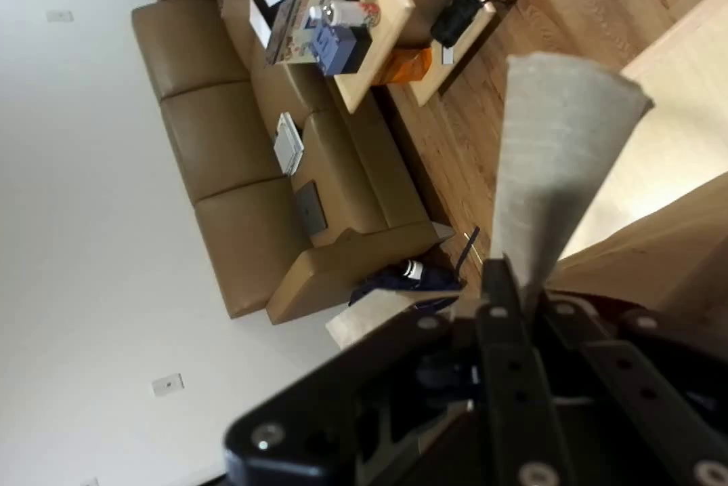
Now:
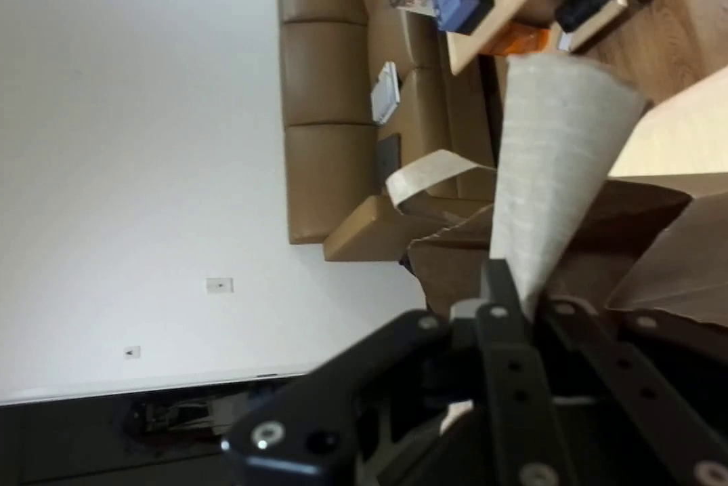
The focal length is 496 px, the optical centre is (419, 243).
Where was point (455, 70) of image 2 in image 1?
[351, 108]
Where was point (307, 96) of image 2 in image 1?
[208, 165]
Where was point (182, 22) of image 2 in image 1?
[51, 123]
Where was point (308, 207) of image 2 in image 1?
[240, 277]
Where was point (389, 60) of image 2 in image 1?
[282, 111]
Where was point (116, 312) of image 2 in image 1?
[60, 451]
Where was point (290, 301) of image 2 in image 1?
[249, 378]
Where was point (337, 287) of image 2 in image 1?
[293, 348]
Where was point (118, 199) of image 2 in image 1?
[30, 329]
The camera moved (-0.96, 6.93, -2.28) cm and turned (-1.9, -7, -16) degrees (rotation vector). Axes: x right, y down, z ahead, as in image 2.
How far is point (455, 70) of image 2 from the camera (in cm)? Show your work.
Match in image 1: (351, 108)
Lens distortion: small
Without the rotation = (351, 108) rotated by (1.9, 7, 16) degrees = (453, 86)
Parallax in y = 86 - 70 = 16 px
Pixels from centre = 86 - 243 = -157 px
Depth = (focal length × move down - pixels from centre × move ahead) / parallax = (496 × 6.93 - (-157) × (-2.28)) / 16 = (3437.28 - 357.96) / 16 = 3079.32 / 16 = 192.5 cm
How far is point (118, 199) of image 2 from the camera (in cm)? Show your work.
Match in image 1: (30, 329)
Lens distortion: small
Without the rotation = (30, 329) rotated by (1.9, 7, 16) degrees = (114, 213)
Parallax in y = 213 - 199 = 14 px
Pixels from centre = 213 - 243 = -30 px
Depth = (focal length × move down - pixels from centre × move ahead) / parallax = (496 × 6.93 - (-30) × (-2.28)) / 14 = (3437.28 - 68.4) / 14 = 3368.88 / 14 = 240.6 cm
